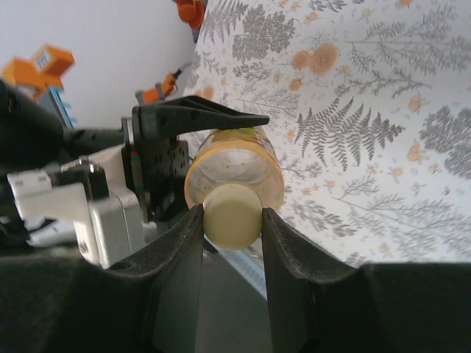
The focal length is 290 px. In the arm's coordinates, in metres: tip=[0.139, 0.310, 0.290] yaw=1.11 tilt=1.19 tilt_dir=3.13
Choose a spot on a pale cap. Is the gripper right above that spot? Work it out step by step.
Pale cap: at (232, 223)
Where the gripper would land: (233, 212)
Offset right in the picture ≈ 0.008 m
Offset up in the picture ≈ -0.005 m
Picture right, in the arm's axes = (cos(yaw), sin(yaw)) = (cos(1.11), sin(1.11)) = (0.445, 0.896)
Picture up, in the arm's axes = (-sin(yaw), cos(yaw)) = (-0.896, 0.445)
Move = offset right * picture right + offset up * picture up = 0.008 * (0.445, 0.896) + (-0.005) * (-0.896, 0.445) = (0.008, 0.005) m
New position = tip + move = (0.139, 0.310) + (0.008, 0.005) = (0.147, 0.315) m
Length of the move = sqrt(0.008^2 + 0.005^2) = 0.009 m
Lined up (within 0.02 m)? 0.009 < 0.02, so yes
